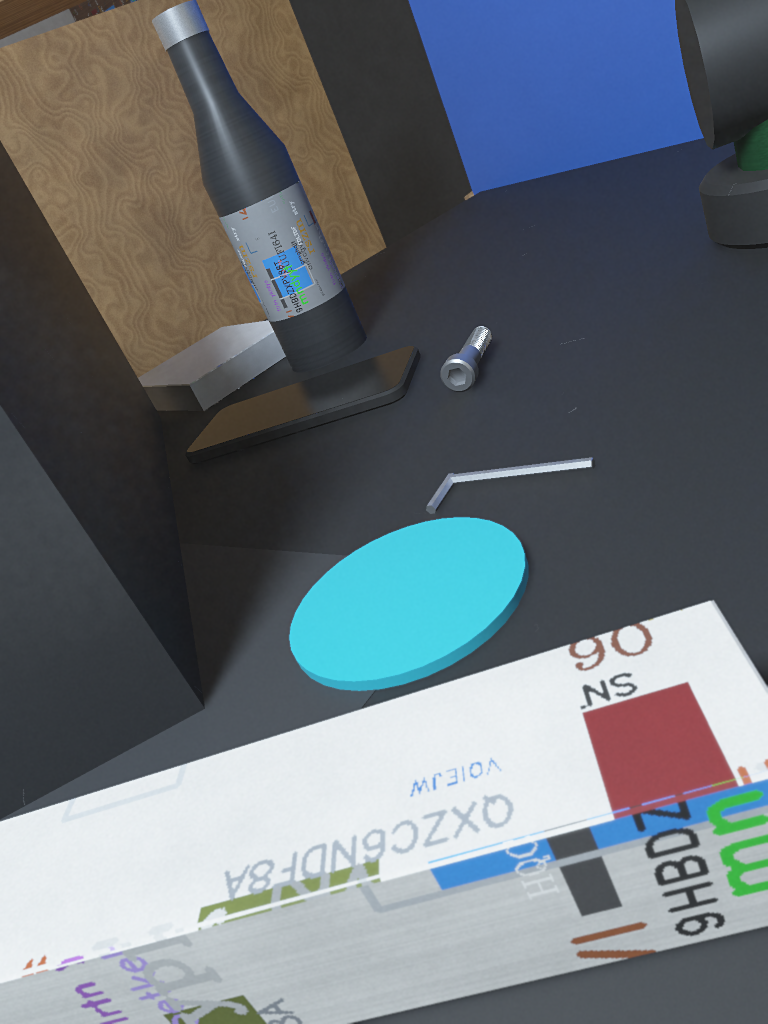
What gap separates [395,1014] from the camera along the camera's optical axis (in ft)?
0.516

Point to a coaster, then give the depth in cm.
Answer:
[409, 604], 26.7 cm

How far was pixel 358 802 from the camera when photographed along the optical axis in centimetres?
15.4

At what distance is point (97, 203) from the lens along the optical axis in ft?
2.979

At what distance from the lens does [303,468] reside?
419 mm

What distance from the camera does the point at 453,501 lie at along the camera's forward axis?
0.325 meters

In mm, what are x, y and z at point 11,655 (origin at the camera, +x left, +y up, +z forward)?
(113, -43, 244)

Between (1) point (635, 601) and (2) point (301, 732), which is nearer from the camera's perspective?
(2) point (301, 732)

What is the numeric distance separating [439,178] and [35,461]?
1995mm

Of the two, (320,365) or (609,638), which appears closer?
(609,638)

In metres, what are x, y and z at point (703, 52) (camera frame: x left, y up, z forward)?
(-0.152, 0.219, 0.384)

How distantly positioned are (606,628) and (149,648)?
0.461 ft

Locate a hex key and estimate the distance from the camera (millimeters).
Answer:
[506,475], 320 millimeters

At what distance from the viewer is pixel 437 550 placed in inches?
11.37

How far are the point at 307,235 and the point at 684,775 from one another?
1.554ft

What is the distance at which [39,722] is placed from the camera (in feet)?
0.835

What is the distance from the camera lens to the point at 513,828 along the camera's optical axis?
0.445ft

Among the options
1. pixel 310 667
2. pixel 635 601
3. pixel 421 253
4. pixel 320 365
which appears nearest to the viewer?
pixel 635 601

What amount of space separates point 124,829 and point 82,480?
0.129 metres
